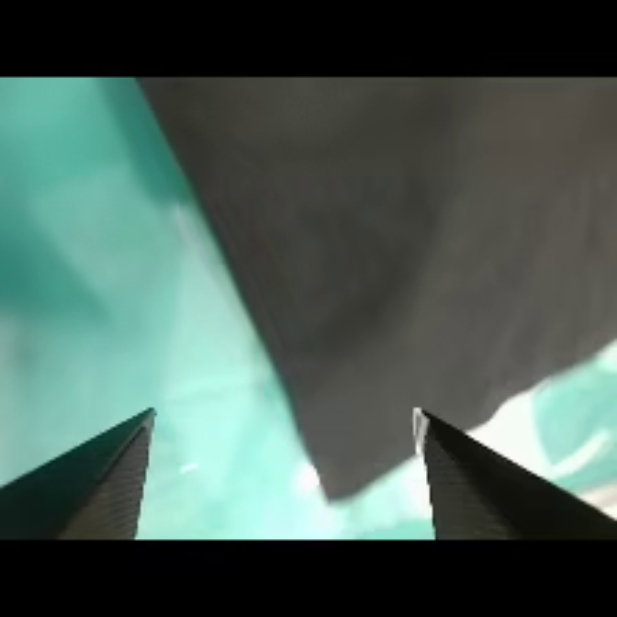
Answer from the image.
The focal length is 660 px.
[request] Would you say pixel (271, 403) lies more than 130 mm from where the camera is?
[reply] yep
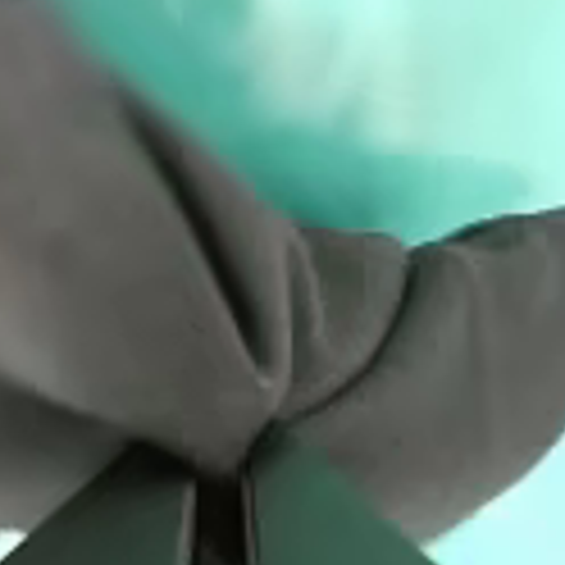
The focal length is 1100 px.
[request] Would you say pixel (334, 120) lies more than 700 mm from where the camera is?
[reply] nope
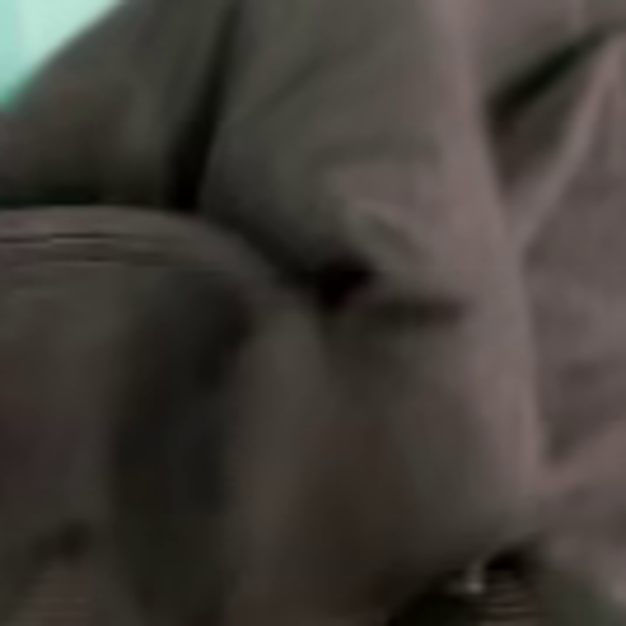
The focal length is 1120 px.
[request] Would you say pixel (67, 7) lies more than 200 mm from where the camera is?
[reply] yep
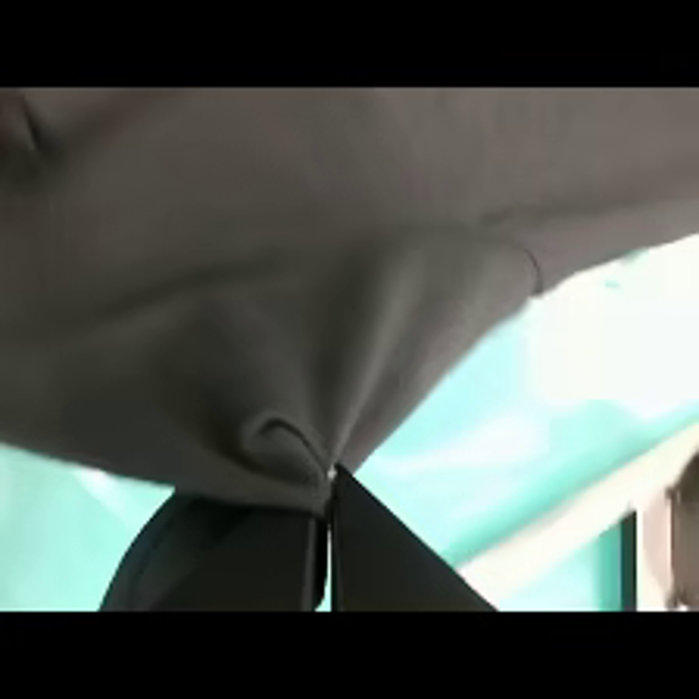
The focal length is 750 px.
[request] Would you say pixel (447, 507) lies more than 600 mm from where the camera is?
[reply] nope
